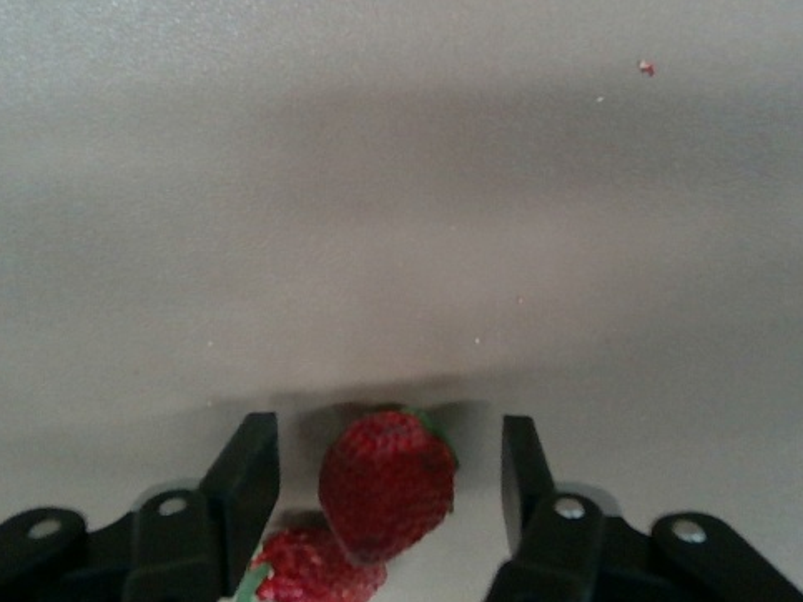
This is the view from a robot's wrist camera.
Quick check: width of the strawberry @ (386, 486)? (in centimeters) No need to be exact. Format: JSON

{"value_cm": 3}

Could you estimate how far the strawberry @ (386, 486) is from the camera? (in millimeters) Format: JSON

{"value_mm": 143}

